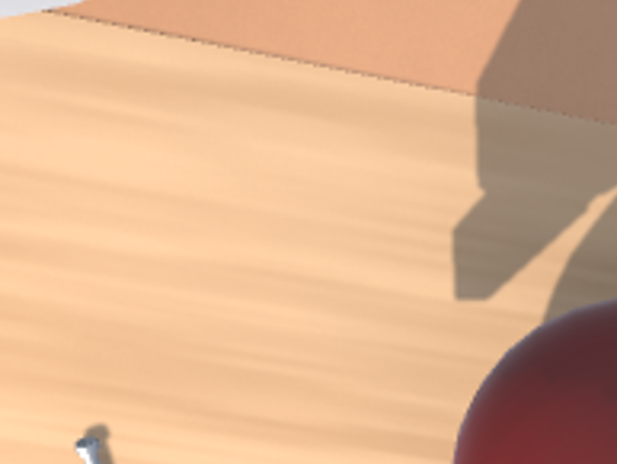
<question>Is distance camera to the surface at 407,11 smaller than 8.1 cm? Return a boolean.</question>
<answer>False</answer>
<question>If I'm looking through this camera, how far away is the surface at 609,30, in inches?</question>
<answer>Around 6 in.</answer>
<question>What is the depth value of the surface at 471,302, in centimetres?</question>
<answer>Around 16 cm.</answer>
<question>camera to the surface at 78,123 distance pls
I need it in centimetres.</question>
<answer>Around 17 cm.</answer>
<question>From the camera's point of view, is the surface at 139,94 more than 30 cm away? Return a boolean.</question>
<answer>False</answer>
